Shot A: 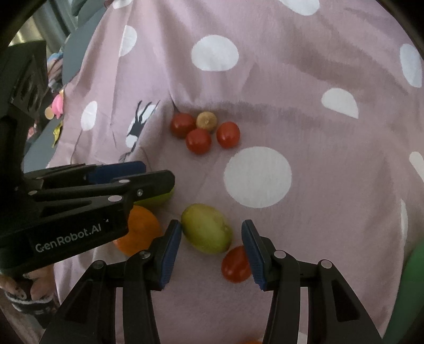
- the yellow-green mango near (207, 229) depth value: 10.1 cm.
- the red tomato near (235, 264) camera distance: 10.5 cm.
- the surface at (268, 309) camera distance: 9.6 cm.
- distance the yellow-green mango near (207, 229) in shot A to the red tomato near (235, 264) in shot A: 3.5 cm.
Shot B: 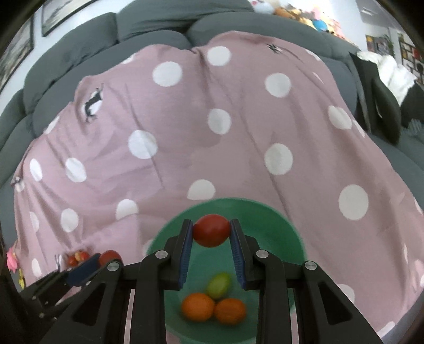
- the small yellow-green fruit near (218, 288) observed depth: 19.0 cm.
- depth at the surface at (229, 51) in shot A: 17.9 cm.
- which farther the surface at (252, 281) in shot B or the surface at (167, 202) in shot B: The surface at (167, 202) in shot B.
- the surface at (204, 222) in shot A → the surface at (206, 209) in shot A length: 1.1 cm.
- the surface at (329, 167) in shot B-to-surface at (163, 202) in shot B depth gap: 11.7 cm.
